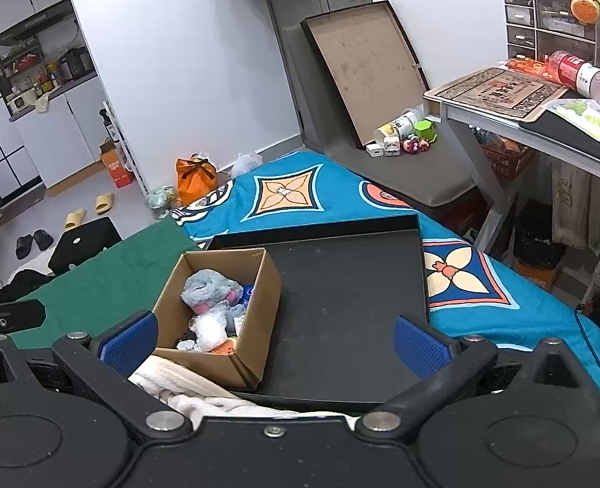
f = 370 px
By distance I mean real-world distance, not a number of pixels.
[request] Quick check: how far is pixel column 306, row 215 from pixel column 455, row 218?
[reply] 41.2 centimeters.
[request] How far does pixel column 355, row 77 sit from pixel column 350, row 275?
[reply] 69.2 centimeters.
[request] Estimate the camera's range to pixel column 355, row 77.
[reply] 103.6 centimeters.
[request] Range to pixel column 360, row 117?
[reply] 106.1 centimeters.
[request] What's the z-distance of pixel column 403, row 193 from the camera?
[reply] 82.2 centimeters.
